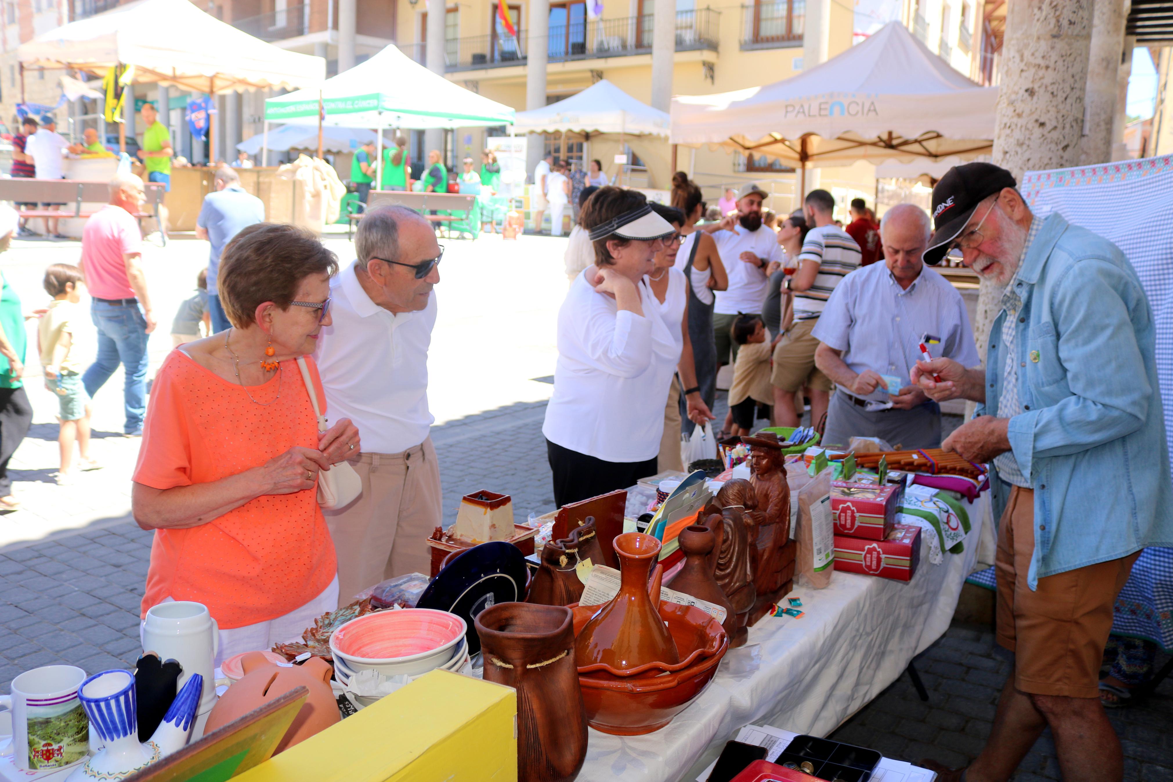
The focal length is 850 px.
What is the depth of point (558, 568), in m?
1.665
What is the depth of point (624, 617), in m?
1.450
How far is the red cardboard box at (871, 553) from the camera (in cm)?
232.6
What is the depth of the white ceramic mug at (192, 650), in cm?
124.3
